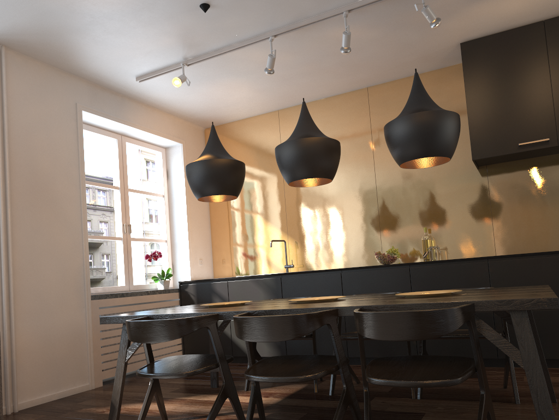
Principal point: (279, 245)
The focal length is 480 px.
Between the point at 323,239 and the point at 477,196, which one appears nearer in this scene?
the point at 477,196

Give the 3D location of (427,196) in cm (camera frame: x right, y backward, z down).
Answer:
(148, -481, -50)

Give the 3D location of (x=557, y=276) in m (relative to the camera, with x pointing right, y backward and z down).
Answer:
(2.11, -3.67, 0.23)

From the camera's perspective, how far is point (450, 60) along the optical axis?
15.2 ft

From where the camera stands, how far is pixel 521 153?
4198mm

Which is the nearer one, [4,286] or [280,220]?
[4,286]

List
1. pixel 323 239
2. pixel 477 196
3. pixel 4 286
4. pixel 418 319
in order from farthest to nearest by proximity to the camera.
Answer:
pixel 323 239, pixel 477 196, pixel 4 286, pixel 418 319

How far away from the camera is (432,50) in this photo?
14.4 feet

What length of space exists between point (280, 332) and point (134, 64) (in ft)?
10.3

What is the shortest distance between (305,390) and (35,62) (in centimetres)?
344

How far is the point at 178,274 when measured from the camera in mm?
5634

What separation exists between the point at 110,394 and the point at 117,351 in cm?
64

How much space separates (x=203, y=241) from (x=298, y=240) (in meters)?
1.21

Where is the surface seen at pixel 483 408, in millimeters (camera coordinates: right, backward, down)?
(834, -1975, 661)

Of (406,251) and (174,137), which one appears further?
(174,137)

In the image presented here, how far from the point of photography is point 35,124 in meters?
3.97

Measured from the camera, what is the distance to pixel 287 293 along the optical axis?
4715mm

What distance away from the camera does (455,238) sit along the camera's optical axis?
468cm

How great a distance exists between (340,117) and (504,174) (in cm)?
178

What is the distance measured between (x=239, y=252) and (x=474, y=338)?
4051 millimetres

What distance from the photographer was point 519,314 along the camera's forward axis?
2.00 m

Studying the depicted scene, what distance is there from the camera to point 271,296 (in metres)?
4.80

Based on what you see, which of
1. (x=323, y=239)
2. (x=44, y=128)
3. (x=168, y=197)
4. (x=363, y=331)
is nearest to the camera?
(x=363, y=331)
